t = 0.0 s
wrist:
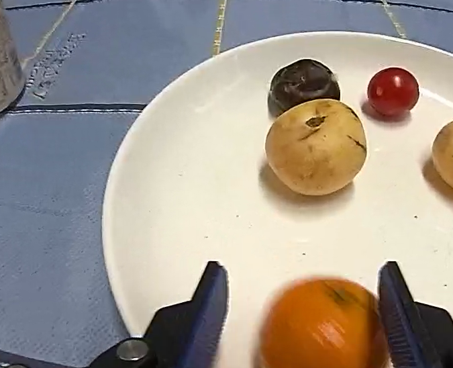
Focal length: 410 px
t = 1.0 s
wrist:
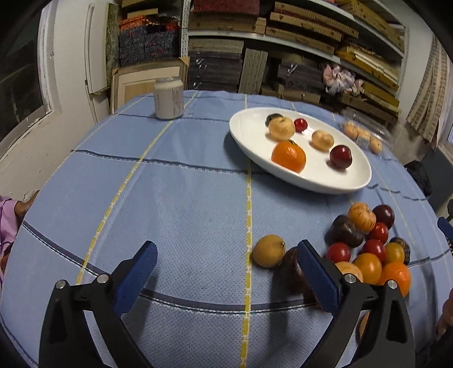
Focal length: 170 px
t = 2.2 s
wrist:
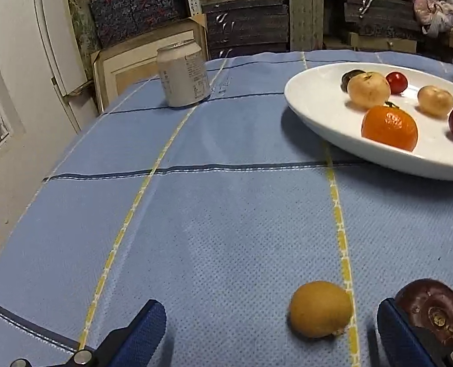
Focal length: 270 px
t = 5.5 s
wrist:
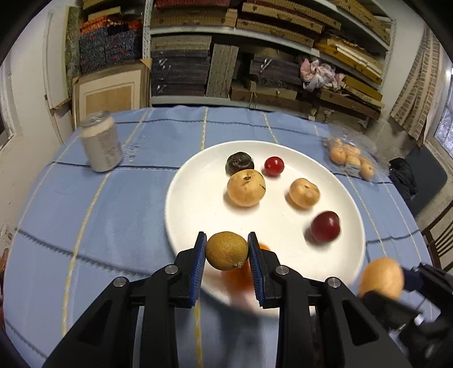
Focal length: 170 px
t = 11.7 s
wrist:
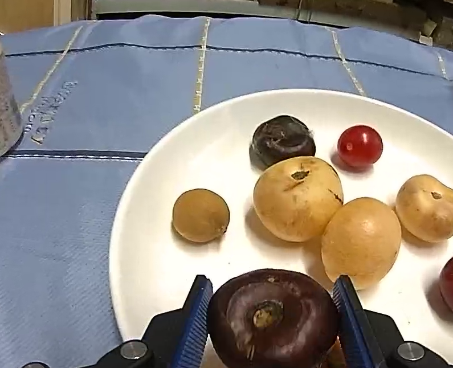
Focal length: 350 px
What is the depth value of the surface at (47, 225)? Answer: 19 cm
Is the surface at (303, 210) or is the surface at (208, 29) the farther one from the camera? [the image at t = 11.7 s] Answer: The surface at (208, 29)
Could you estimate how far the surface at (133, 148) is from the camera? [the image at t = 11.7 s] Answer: 24 cm
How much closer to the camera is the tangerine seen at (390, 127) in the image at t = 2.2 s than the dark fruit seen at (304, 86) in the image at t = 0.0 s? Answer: 6 cm
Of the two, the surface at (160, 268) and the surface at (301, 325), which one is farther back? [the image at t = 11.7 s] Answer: The surface at (160, 268)
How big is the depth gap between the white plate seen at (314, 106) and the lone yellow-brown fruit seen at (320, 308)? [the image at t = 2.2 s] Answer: 16 cm
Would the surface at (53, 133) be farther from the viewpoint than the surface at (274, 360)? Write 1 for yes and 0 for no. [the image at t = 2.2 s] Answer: 1
